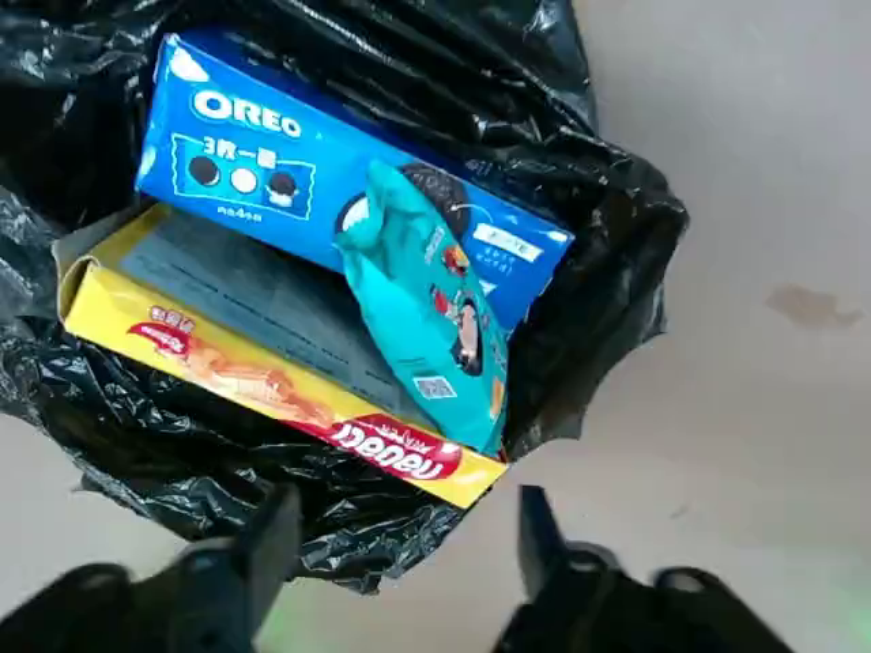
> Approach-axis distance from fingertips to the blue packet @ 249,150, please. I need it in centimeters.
Looks like 5.9 centimeters.
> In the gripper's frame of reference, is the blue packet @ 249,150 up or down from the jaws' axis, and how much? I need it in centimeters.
Shift 11.4 centimeters up.
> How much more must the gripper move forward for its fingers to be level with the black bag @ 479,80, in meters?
0.067 meters.
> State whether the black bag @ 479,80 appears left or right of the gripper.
My answer: right.
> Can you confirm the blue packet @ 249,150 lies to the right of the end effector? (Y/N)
N
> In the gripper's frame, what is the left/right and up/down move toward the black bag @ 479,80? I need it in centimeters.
Shift 2.3 centimeters right and 14.2 centimeters up.
